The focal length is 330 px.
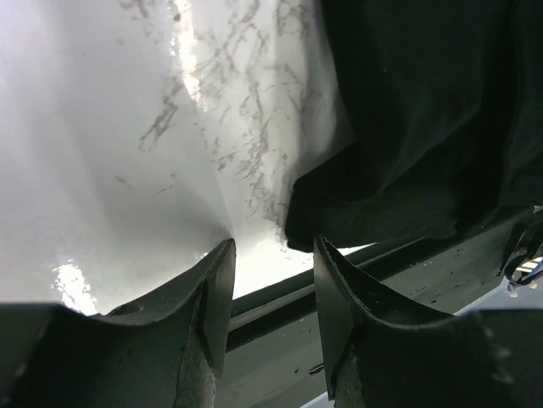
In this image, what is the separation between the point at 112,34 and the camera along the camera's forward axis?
0.09 meters

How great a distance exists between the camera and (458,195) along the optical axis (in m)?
0.19

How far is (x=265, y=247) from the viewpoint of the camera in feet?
0.54

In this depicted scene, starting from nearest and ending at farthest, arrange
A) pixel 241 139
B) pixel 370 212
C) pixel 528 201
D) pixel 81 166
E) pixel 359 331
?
pixel 359 331 → pixel 81 166 → pixel 241 139 → pixel 370 212 → pixel 528 201

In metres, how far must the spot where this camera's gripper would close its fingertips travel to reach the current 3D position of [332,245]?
0.03

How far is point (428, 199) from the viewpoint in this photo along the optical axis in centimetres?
17.3

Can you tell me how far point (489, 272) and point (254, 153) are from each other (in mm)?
334

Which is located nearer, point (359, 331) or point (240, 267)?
point (359, 331)

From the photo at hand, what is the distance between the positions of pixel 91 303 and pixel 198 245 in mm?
47

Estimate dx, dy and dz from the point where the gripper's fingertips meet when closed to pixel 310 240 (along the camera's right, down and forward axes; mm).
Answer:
(19, -2, 13)

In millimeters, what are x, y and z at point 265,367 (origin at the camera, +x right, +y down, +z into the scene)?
(-7, 107, 219)

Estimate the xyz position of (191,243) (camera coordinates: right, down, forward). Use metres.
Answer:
(-0.036, 0.016, 0.140)

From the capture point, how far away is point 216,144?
0.403 ft

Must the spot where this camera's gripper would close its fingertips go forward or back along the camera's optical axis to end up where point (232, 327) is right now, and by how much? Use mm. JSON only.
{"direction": "forward", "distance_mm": 38}

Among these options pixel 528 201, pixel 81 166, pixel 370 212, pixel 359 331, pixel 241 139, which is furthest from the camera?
pixel 528 201

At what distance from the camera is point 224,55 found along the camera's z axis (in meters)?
0.11

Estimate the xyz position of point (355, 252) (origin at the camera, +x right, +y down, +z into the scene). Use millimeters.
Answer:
(52, 31, 217)

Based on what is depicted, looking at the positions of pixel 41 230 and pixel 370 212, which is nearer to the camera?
pixel 41 230

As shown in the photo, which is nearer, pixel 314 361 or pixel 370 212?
pixel 370 212

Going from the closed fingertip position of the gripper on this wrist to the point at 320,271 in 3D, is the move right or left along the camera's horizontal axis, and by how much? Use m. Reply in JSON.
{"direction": "right", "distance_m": 0.019}

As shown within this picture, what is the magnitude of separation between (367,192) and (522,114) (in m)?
0.10

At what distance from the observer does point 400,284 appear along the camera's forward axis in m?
0.26

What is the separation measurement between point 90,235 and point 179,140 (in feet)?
0.15

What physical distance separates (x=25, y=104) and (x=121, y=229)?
1.96 inches

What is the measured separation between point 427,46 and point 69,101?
12.8cm

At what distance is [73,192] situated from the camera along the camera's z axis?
4.17 inches

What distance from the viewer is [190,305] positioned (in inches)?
3.17
